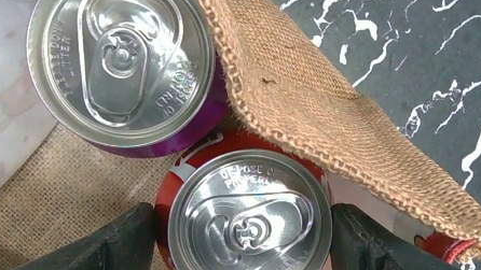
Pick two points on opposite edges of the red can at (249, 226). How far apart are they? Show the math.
True span ≈ 6.0 cm
Endpoints: (162, 183), (323, 263)
Span in the image = √((323 − 162)² + (263 − 183)²) = 180 px
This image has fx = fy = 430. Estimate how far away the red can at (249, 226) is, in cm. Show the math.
Depth = focal length × true span / span in the image = 430 × 6.0 / 180 = 14.3 cm
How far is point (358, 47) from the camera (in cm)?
24.6
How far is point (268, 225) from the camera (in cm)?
13.6
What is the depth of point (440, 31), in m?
0.251
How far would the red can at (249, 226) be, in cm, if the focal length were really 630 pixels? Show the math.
Depth = focal length × true span / span in the image = 630 × 6.0 / 180 = 21.0 cm
